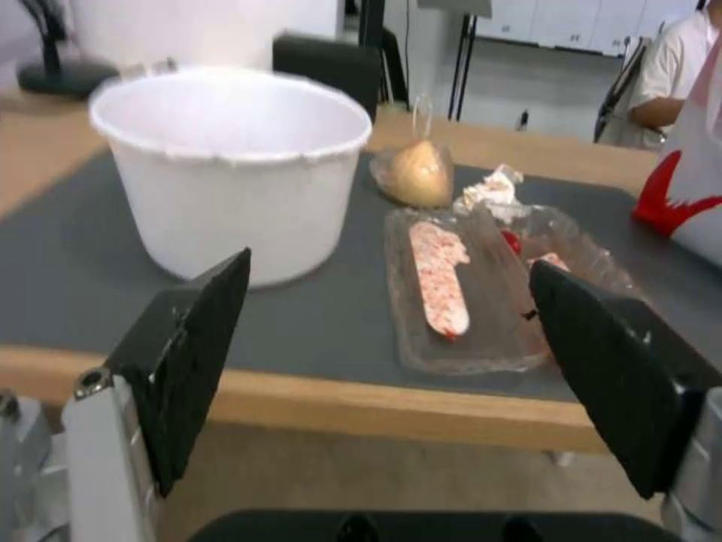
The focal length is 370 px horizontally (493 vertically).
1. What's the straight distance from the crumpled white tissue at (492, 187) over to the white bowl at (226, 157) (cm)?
Estimated: 34.7 centimetres.
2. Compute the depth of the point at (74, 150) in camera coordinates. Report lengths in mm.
450 millimetres.
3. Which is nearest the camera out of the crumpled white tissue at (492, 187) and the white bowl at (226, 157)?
The closer one is the white bowl.
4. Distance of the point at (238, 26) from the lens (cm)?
Roughly 76.3 centimetres.
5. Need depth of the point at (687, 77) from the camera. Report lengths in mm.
Estimated at 1747 millimetres.
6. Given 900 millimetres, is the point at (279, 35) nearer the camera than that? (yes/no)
yes
